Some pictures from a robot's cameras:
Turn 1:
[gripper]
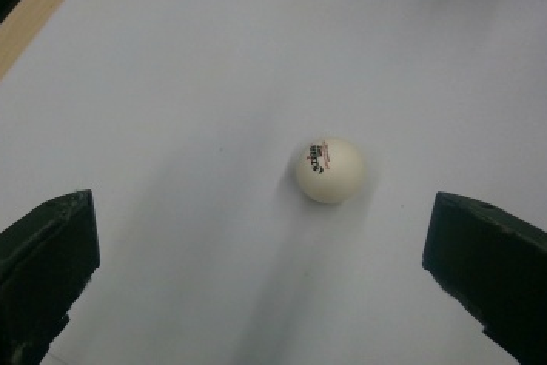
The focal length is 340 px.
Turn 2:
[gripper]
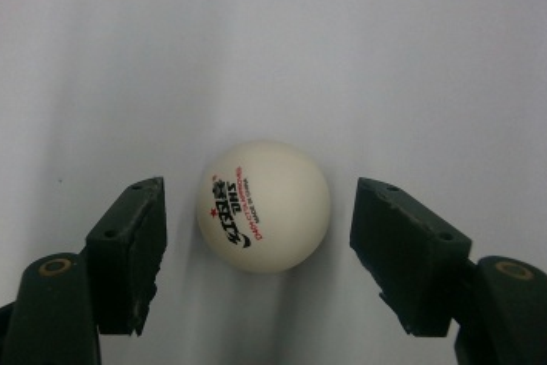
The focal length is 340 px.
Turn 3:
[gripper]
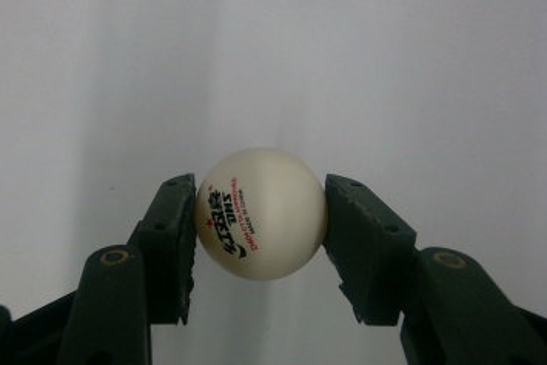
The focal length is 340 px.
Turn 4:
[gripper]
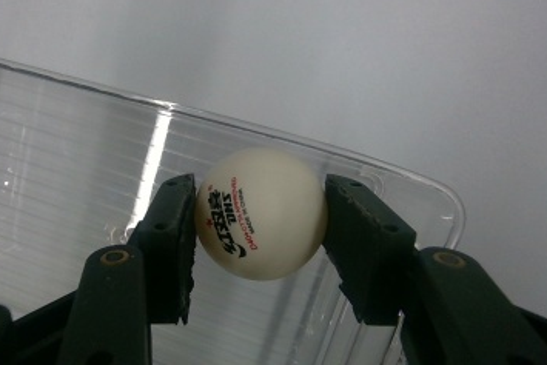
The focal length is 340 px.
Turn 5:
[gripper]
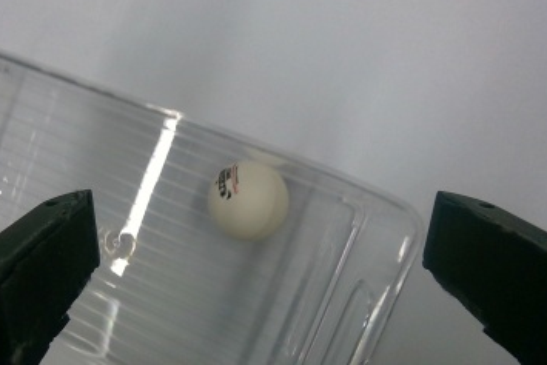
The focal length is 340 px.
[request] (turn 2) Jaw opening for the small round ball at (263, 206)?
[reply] 1.4 inches wide.
